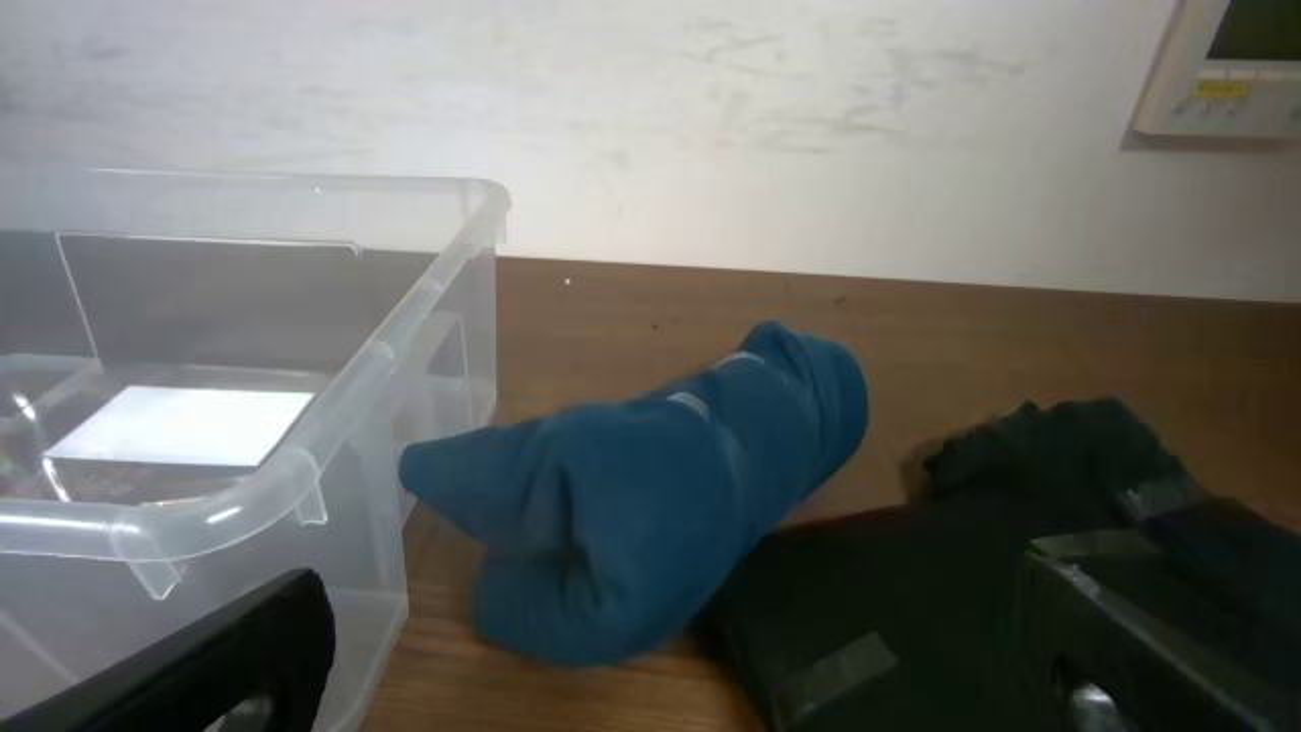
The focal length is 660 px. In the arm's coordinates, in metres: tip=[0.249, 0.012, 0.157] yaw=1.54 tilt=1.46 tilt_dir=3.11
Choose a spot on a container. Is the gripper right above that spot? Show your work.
Container: pixel (251, 314)
Where the gripper would land: below the image
Offset right in the image ≈ -0.256 m
Offset up in the image ≈ 0.317 m
Image right, in the arm's axes = (cos(yaw), sin(yaw)) = (cos(1.54), sin(1.54)) = (0.031, 1.000)
Image up, in the arm's axes = (-sin(yaw), cos(yaw)) = (-1.000, 0.031)
Move = offset right × image right + offset up × image up = -0.256 × (0.031, 1.000) + 0.317 × (-1.000, 0.031) = (-0.325, -0.246) m
Target = tip + move = (0.249, 0.012) + (-0.325, -0.246) = (-0.076, -0.234) m
Length of the move = √((-0.325)² + (-0.246)²) = 0.408 m
Lined up (within 0.02 m)? 0.408 ≥ 0.02, so no
